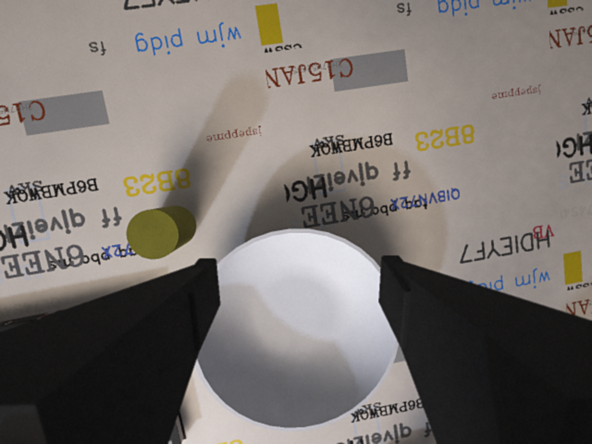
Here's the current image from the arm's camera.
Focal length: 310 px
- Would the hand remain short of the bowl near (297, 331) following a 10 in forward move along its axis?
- no
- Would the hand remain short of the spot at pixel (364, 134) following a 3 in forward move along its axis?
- yes
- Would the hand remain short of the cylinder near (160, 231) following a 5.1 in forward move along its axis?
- no
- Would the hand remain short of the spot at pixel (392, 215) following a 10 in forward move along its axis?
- no
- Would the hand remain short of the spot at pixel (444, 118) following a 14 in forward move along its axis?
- no
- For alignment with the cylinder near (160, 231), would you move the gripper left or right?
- Left, that's it.
